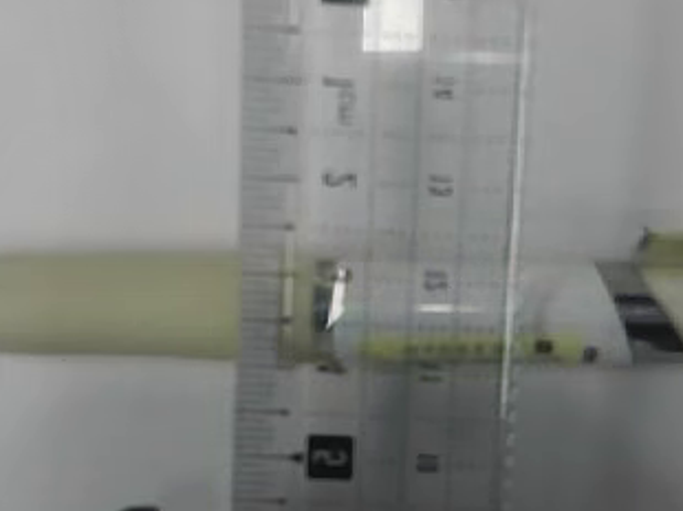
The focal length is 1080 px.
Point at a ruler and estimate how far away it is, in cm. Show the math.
Pixel: (382, 40)
Endpoints: (236, 401), (509, 407)
Apparent size = sqrt((509 - 236)^2 + (407 - 401)^2) = 273 px
Physical size ≈ 3.0 cm
Depth = focal length * physical size / apparent size = 1080 * 3.0 / 273 = 11.9 cm
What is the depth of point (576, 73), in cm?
12.2
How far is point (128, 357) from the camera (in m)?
0.128
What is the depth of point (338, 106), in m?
0.113
